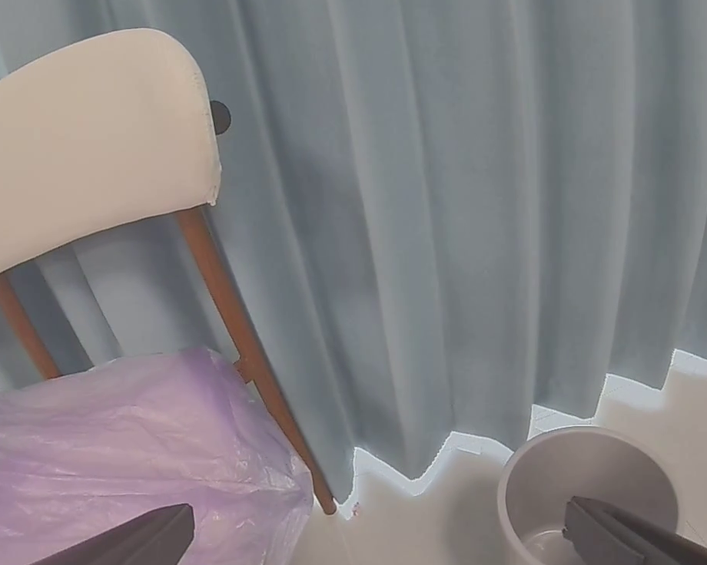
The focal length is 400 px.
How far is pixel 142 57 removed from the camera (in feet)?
0.958

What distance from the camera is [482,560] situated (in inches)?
21.32

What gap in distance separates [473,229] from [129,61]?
1.438 feet

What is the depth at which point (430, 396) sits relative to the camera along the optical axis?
24.76 inches

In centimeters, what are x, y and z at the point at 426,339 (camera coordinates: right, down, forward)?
(11.3, 8.7, 60.0)

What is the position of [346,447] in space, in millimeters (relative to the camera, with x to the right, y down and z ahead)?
(-14, 283, 646)

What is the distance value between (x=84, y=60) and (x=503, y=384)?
2.234 feet

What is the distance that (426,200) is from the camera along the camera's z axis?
1.751 feet

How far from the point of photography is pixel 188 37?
39.7cm

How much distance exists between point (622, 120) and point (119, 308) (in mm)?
738

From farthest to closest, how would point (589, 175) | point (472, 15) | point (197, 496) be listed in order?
1. point (589, 175)
2. point (472, 15)
3. point (197, 496)

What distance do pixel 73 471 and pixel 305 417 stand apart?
333 mm

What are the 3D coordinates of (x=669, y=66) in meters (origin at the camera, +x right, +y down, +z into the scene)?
(0.482, -0.347, 0.469)

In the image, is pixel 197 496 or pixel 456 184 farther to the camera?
pixel 456 184

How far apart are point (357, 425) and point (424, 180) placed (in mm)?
404

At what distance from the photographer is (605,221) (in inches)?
20.45

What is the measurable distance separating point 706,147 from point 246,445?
0.763m

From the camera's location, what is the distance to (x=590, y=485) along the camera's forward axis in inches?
17.69

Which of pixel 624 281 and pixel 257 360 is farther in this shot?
pixel 624 281

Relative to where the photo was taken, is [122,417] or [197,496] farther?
[122,417]

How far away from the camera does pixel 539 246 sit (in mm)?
597

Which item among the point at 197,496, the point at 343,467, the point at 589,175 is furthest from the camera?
the point at 343,467

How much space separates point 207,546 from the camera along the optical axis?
190 mm
